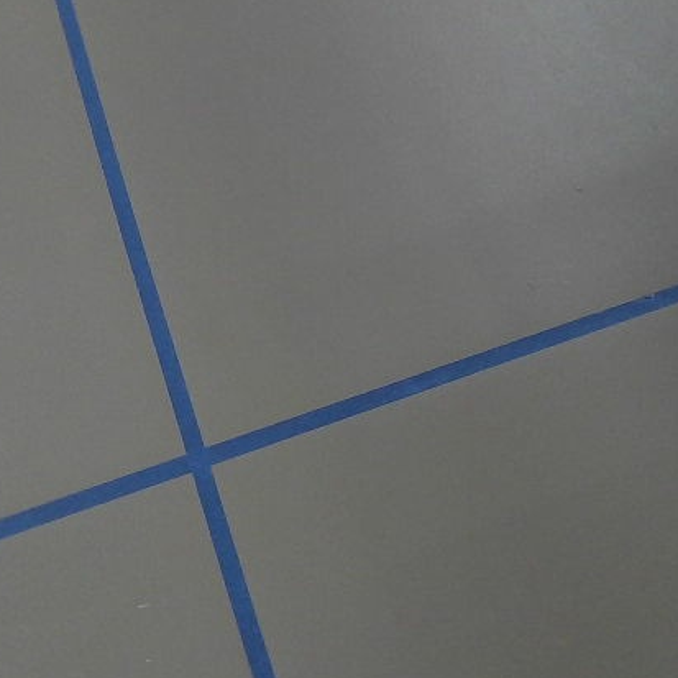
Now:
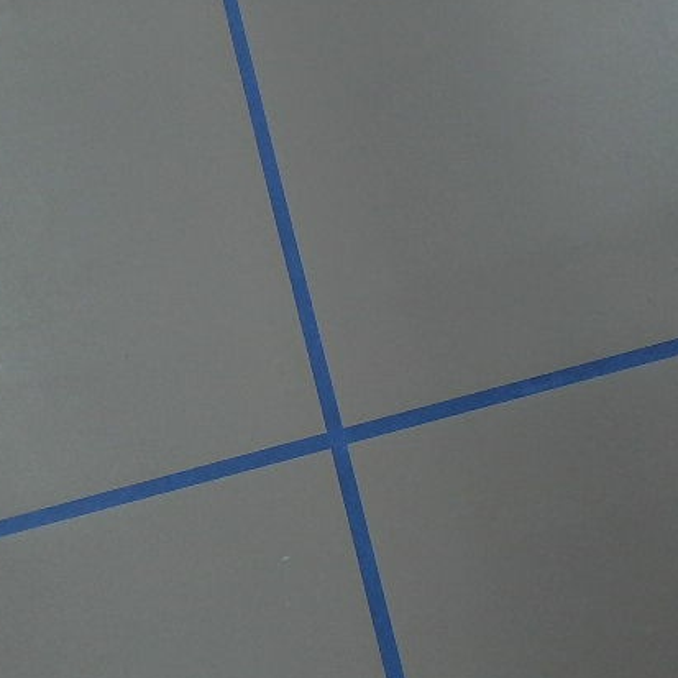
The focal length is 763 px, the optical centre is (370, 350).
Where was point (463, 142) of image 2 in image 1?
[325, 131]
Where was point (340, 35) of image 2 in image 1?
[186, 24]
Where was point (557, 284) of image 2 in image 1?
[433, 275]
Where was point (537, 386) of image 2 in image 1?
[420, 385]
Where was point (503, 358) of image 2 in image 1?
[380, 357]
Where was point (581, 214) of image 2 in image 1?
[454, 201]
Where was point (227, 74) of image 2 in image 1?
[59, 67]
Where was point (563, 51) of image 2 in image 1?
[425, 37]
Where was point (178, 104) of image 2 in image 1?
[3, 100]
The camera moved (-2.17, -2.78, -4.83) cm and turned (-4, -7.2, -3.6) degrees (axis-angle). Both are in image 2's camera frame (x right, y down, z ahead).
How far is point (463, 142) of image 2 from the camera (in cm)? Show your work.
In image 1: (325, 131)
Lens distortion: small
Corrected for the turn = (325, 131) rotated by (4, 7.2, 3.6) degrees = (437, 72)
Parallax in y = 72 − 142 = -70 px
Pixels from centre = 72 − 350 = -278 px
Depth = (focal length × move down − pixels from centre × move ahead) ÷ parallax = (763 × (-2.78) − (-278) × (-4.83)) ÷ (-70) = (-2121.14 − 1342.74) ÷ (-70) = -3463.88 ÷ (-70) = 49.5 cm
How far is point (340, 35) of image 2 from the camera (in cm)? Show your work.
In image 1: (186, 24)
Lens distortion: small
Corrected for the turn = (186, 24) rotated by (4, 7.2, 3.6) degrees = (303, -42)
Parallax in y = -42 − 35 = -77 px
Pixels from centre = -42 − 350 = -392 px
Depth = (focal length × move down − pixels from centre × move ahead) ÷ parallax = (763 × (-2.78) − (-392) × (-4.83)) ÷ (-77) = (-2121.14 − 1893.36) ÷ (-77) = -4014.5 ÷ (-77) = 52.1 cm
